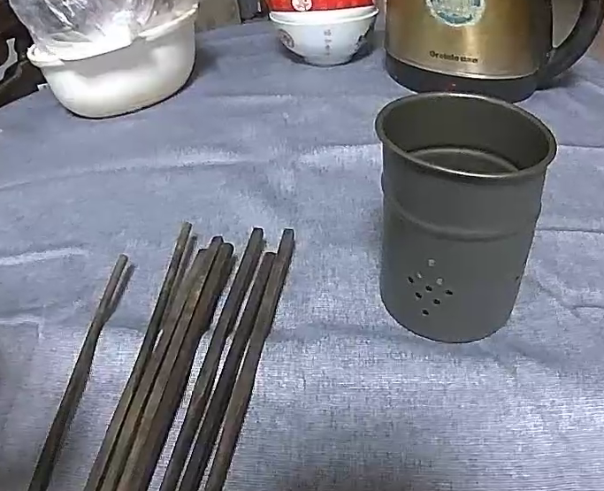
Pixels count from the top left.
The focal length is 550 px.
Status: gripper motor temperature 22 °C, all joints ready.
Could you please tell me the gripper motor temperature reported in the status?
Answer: The gripper motor temperature is 22 °C.
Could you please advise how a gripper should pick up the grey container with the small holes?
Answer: Grip it gently by the rim
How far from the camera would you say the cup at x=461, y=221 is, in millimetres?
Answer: Around 218mm
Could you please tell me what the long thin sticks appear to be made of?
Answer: Dark wood
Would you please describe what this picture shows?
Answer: Several dark chopsticks lie on a blue-grey cloth beside a grey cylindrical holder, with bowls, a white tub and a kettle behind them.
